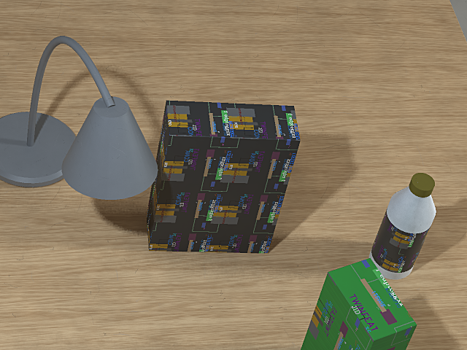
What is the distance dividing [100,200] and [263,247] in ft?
0.74

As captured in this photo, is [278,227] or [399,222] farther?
[278,227]

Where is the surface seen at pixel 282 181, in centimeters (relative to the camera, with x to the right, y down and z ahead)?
(6.0, 0.9, 158.1)

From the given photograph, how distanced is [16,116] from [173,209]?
0.981 ft

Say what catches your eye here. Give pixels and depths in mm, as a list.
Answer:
- box (220, 176): 1562 mm

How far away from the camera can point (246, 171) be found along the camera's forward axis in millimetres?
1560

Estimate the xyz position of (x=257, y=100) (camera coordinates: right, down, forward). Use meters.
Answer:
(0.035, -0.110, 1.879)

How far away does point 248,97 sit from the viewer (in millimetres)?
1881

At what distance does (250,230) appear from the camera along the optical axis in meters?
1.65

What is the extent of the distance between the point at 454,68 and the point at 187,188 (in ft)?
2.01

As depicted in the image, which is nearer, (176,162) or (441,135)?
(176,162)

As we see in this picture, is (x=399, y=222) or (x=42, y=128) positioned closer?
(x=399, y=222)

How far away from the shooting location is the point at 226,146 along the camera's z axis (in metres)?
1.52

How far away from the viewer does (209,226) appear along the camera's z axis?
1632 millimetres

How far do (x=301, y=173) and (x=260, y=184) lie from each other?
0.23 meters

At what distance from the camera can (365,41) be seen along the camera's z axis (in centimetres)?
200.7

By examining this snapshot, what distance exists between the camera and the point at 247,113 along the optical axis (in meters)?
1.54

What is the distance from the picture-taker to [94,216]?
5.519 feet
